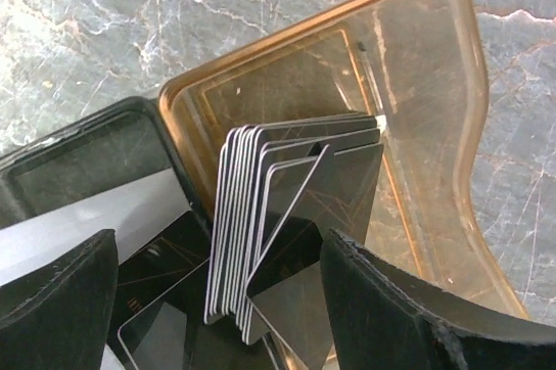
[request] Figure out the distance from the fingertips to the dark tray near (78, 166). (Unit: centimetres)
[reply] 6.5
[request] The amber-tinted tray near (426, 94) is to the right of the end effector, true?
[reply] yes
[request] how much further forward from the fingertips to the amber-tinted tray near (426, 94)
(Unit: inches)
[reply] 2.4
